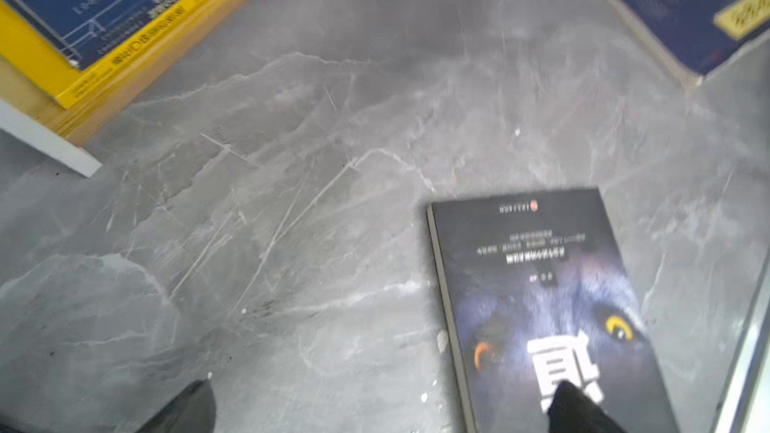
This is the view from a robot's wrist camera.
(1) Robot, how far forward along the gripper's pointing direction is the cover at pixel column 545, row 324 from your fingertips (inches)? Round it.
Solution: Estimated 5 inches.
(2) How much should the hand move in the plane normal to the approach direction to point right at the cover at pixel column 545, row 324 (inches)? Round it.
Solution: You'd move 5 inches right and 4 inches down.
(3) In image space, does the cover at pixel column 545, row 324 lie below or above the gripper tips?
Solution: The cover at pixel column 545, row 324 appears above the gripper tips in the image.
